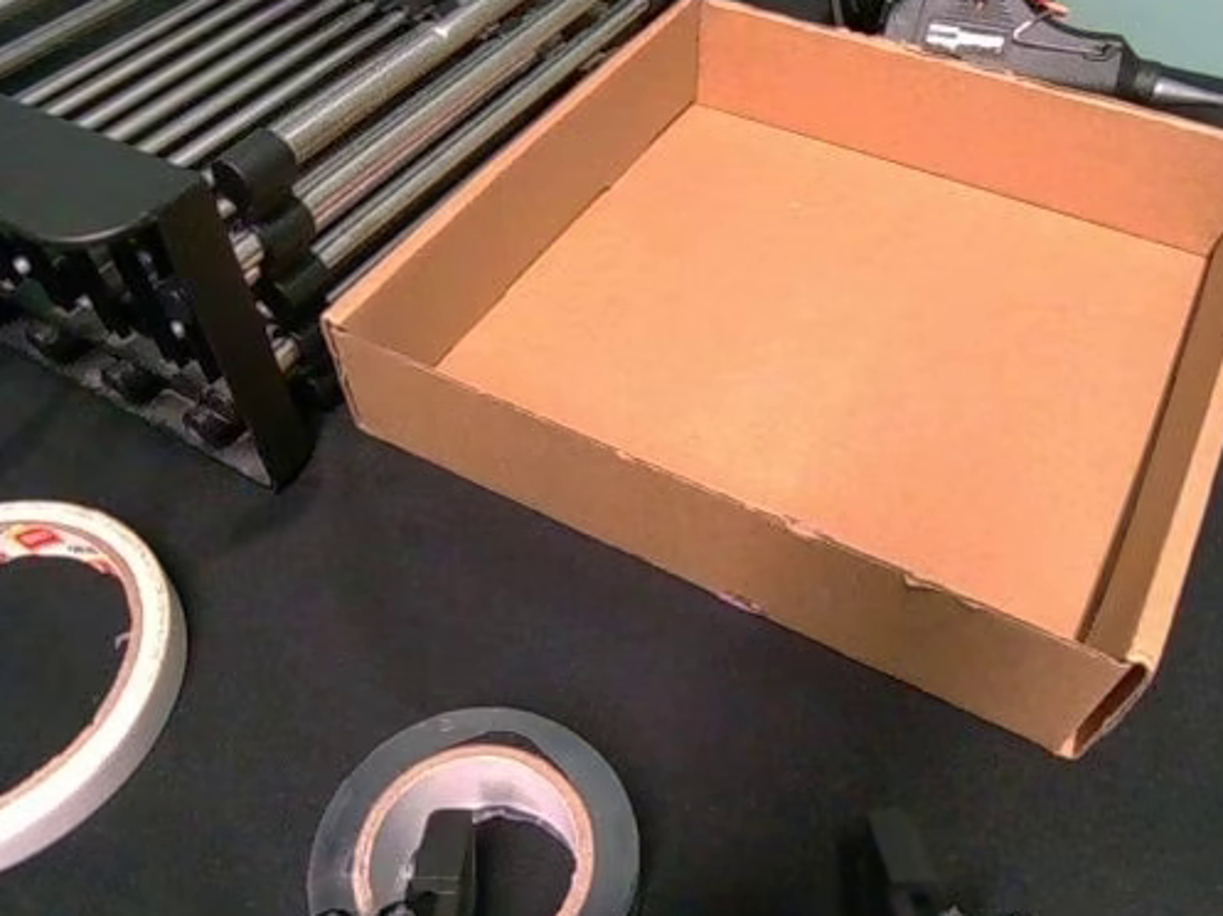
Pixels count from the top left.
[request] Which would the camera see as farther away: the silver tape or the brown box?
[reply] The brown box.
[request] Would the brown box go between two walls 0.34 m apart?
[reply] Yes.
